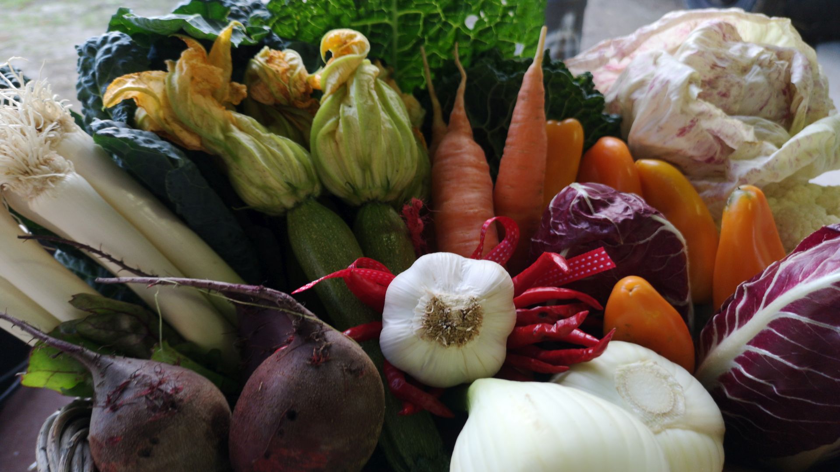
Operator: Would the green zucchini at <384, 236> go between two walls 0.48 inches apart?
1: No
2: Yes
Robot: 1
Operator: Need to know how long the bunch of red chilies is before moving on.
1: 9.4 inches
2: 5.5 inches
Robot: 2
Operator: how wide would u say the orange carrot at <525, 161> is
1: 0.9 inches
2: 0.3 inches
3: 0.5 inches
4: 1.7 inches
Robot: 1
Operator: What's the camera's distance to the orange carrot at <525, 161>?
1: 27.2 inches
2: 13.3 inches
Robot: 2
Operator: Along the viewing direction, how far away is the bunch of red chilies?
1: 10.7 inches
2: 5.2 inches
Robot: 1
